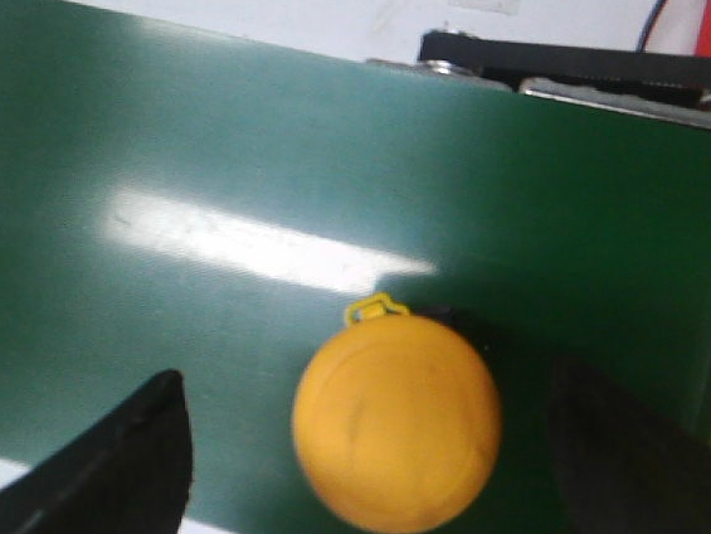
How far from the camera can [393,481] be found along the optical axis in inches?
5.11

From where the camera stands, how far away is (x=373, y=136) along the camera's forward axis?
0.20m

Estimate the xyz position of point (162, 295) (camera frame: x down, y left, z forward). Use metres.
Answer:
(0.009, 0.062, 0.200)

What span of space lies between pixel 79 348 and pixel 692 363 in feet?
0.61

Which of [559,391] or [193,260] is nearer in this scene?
[559,391]

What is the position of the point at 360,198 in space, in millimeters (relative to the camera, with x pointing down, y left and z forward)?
(-22, -2, 194)

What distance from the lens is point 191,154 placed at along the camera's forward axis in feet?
0.66

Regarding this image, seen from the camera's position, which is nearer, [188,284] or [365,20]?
[188,284]

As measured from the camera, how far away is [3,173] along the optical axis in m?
0.21

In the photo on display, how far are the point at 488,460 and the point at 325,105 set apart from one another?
0.12 meters

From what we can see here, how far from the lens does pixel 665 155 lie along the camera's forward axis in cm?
18.3

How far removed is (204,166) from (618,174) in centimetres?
12.9

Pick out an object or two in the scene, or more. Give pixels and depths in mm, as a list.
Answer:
- yellow button [397,425]: 132 mm

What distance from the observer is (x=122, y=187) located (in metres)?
0.20

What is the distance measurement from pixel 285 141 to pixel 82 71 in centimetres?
7.5

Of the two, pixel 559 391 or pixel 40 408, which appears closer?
pixel 559 391

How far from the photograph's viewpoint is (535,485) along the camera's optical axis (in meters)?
0.18

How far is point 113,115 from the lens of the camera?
20.6cm
